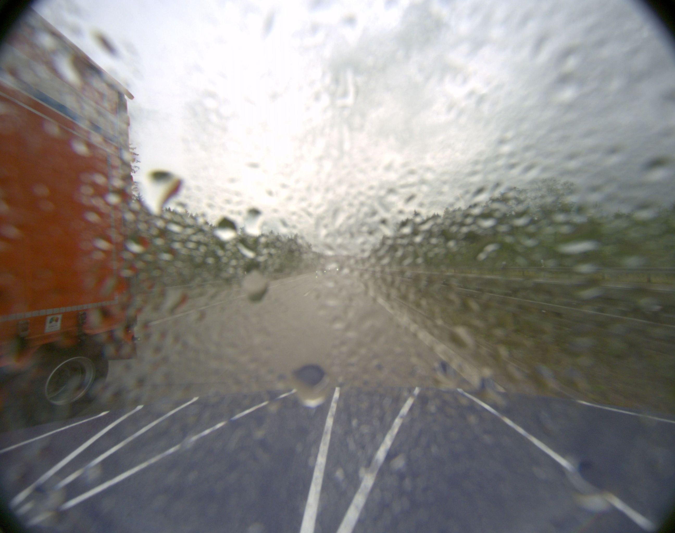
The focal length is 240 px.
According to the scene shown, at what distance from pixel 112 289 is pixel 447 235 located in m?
76.5

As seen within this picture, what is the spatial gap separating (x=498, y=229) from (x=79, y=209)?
89.8m

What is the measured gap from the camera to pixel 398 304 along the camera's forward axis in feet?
32.8

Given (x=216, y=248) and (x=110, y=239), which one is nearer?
(x=110, y=239)

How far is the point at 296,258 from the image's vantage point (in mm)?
64987

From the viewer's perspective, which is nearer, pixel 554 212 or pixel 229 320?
pixel 229 320

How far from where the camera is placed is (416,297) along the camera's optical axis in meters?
10.6

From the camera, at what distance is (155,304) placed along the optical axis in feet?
10.6

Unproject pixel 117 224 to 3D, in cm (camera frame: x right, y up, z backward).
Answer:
(-292, 58, -312)

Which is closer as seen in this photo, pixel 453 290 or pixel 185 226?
pixel 453 290

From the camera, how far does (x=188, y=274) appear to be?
62.5 ft

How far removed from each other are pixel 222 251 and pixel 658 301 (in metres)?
26.1

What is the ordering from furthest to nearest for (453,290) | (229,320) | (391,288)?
(391,288) > (453,290) > (229,320)

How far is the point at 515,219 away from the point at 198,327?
305 ft

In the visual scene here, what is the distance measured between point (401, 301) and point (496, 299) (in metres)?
4.56

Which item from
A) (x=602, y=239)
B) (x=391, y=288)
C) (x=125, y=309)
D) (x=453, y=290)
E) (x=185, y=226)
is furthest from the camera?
(x=602, y=239)

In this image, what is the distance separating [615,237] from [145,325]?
174 feet

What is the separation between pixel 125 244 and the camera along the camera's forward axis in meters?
3.14

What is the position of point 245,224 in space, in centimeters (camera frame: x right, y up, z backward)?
(-2588, 1231, -6544)

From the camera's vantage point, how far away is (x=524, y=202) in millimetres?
74410

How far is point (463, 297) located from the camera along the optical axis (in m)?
6.40

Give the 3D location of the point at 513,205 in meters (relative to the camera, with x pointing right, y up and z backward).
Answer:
(54.23, 19.60, -73.71)

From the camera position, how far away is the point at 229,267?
80.4 feet
